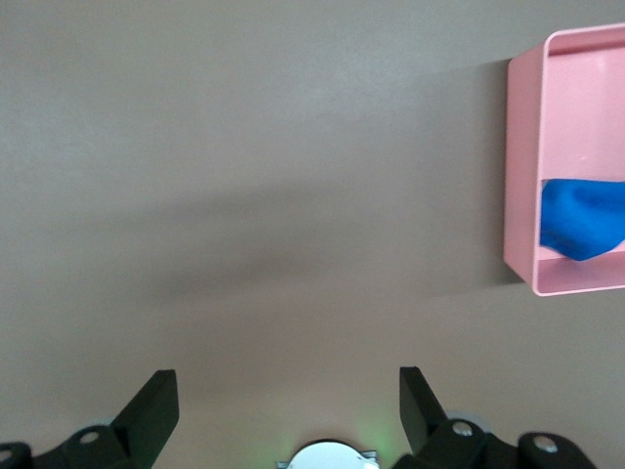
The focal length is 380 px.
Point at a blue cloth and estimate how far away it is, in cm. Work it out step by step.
Location: (582, 217)
Opposite edges: (581, 260), (584, 180)
Size in pixels = √((584 − 581)² + (260 − 180)²) = 80 px
True size ≈ 11.9 cm
Distance from the camera = focal length × true size / size in pixels = 380 × 11.9 / 80 = 56.5 cm
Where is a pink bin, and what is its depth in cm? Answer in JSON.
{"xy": [564, 131], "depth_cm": 53.7}
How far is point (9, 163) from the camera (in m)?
0.550
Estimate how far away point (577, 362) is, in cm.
63.9
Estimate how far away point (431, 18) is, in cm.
49.7
